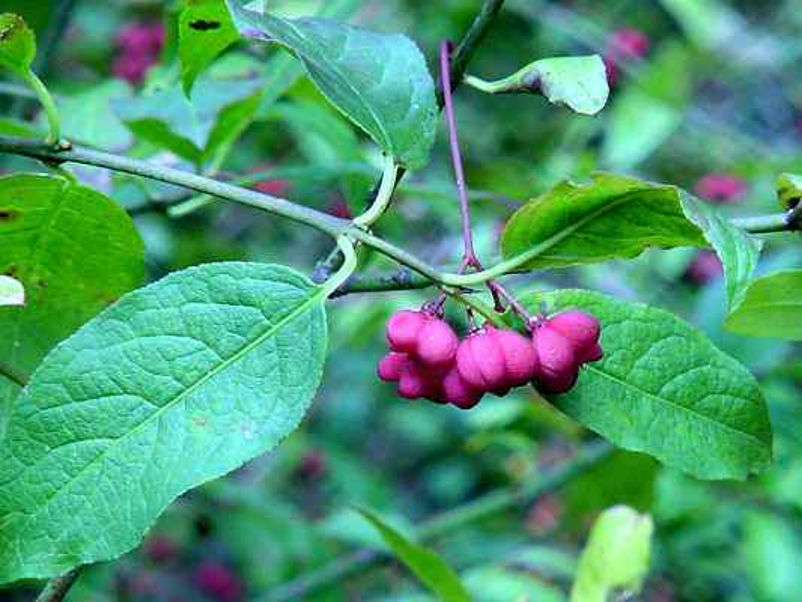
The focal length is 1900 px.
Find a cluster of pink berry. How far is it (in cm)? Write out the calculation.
Pixel: (485, 357)
Endpoints: (379, 363), (601, 351)
Apparent size = sqrt((601 - 379)^2 + (363 - 351)^2) = 222 px
True size: about 3.7 cm
Distance from the camera = focal length * true size / apparent size = 1900 * 3.7 / 222 = 31.7 cm
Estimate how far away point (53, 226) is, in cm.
33.3
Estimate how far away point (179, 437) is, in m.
0.298
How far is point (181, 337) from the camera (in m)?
0.302
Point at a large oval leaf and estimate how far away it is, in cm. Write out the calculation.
Pixel: (625, 228)
Endpoints: (510, 218), (757, 243)
Apparent size = sqrt((757 - 510)^2 + (243 - 218)^2) = 248 px
True size: about 4.1 cm
Distance from the camera = focal length * true size / apparent size = 1900 * 4.1 / 248 = 31.4 cm
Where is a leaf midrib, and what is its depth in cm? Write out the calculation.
Pixel: (178, 399)
Endpoints: (3, 516), (322, 291)
Apparent size = sqrt((322 - 3)^2 + (516 - 291)^2) = 390 px
True size: about 6.5 cm
Distance from the camera = focal length * true size / apparent size = 1900 * 6.5 / 390 = 31.7 cm
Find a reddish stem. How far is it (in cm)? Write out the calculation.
Pixel: (464, 191)
Endpoints: (440, 47), (500, 312)
Apparent size = sqrt((500 - 440)^2 + (312 - 47)^2) = 272 px
True size: about 4.5 cm
Distance from the camera = focal length * true size / apparent size = 1900 * 4.5 / 272 = 31.4 cm
